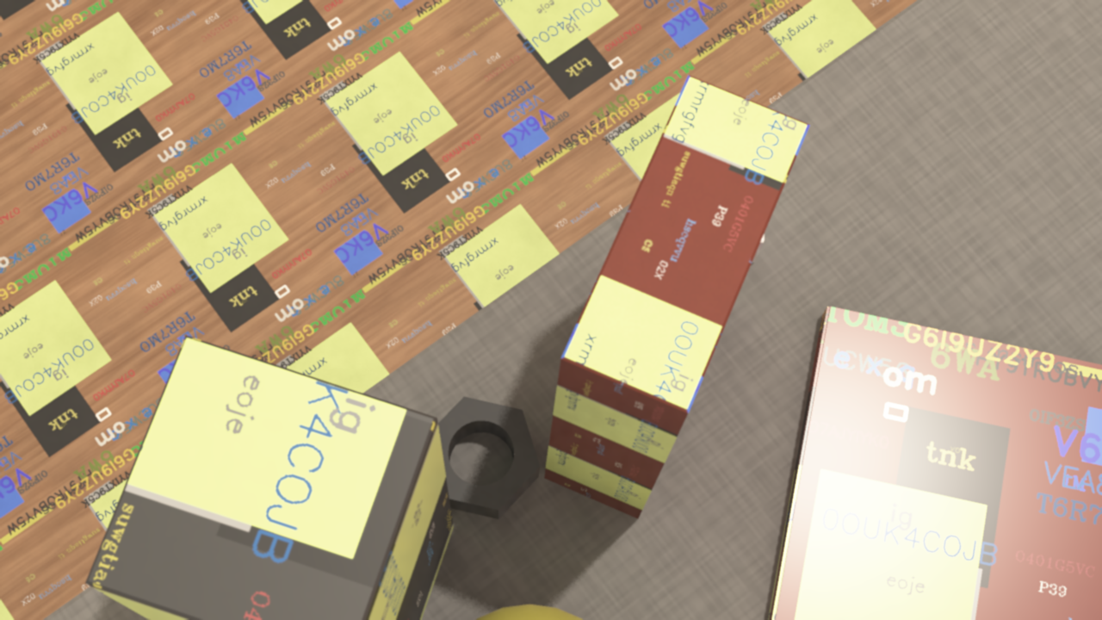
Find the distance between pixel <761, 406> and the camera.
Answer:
656 mm
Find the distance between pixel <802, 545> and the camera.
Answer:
629 mm
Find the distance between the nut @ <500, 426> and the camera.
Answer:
629 mm
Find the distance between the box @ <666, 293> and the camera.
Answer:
482 mm
